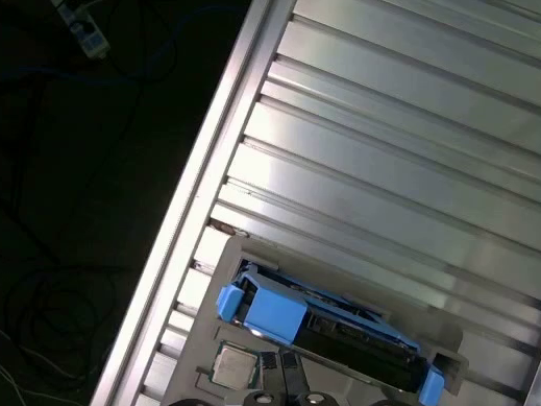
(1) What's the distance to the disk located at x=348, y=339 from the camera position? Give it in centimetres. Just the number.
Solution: 20.8
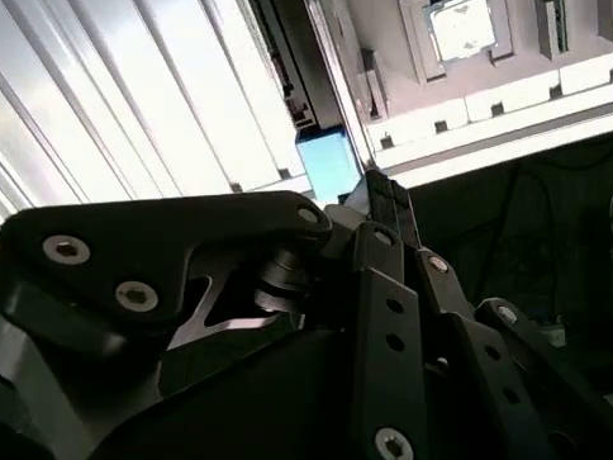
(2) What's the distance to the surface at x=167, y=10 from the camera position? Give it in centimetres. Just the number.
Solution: 32.4
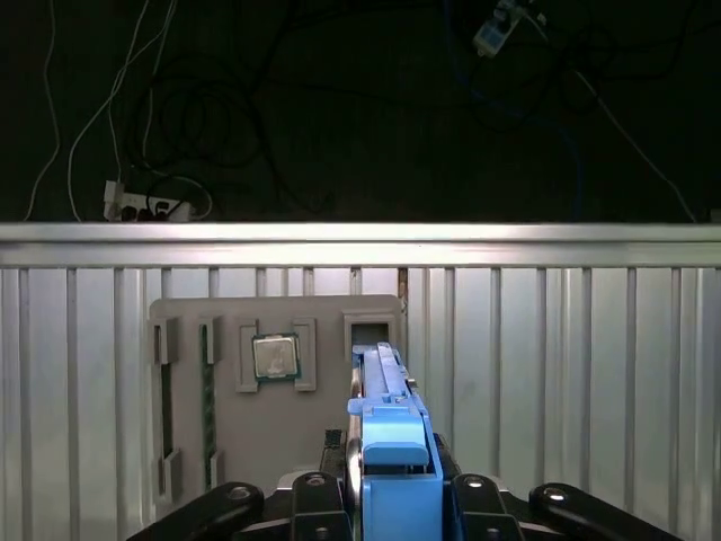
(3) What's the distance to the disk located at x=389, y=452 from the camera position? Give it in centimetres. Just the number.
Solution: 11.8
